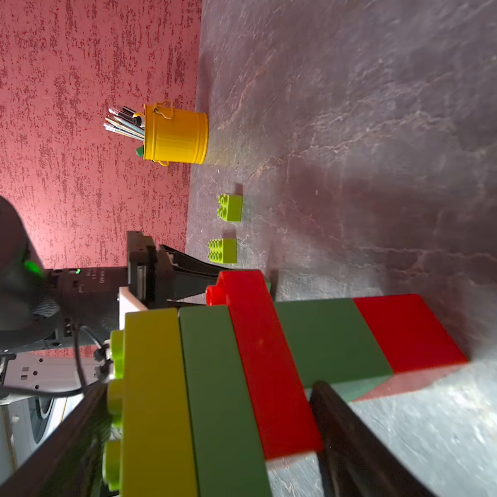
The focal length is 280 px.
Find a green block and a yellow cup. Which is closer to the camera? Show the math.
Green block: pixel (230, 456), depth ≈ 7.7 cm
Yellow cup: pixel (177, 130), depth ≈ 50.2 cm
Comparison: 7.7 < 50.2
Answer: green block
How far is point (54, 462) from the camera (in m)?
0.064
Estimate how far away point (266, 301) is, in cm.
11.3
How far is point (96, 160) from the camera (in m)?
0.693
